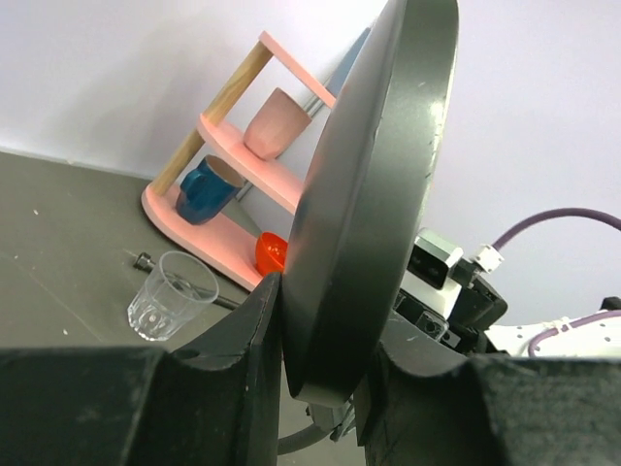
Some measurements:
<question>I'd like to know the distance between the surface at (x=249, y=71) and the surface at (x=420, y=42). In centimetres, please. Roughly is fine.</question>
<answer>58cm</answer>
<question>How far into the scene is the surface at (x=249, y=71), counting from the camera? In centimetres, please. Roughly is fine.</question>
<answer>60cm</answer>
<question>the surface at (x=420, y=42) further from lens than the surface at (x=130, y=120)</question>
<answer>no</answer>
